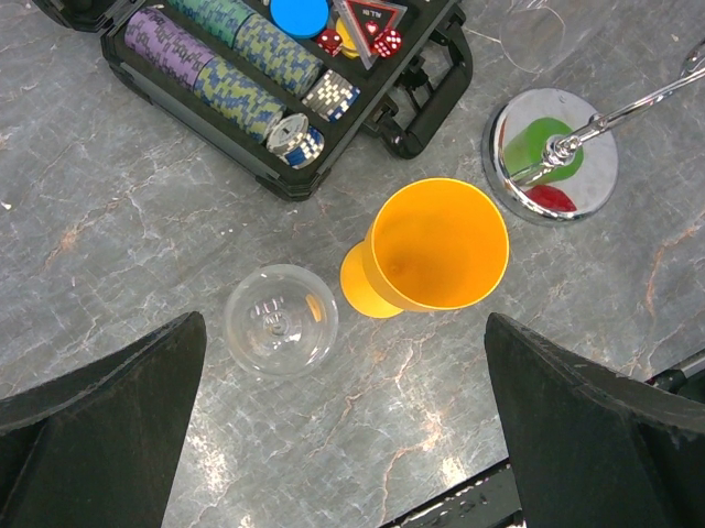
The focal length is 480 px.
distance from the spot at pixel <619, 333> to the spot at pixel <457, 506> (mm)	235
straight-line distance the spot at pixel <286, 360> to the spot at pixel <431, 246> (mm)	153
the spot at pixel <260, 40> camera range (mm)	388
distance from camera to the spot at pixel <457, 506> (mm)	421
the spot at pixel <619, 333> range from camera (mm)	477
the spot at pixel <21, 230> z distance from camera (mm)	394
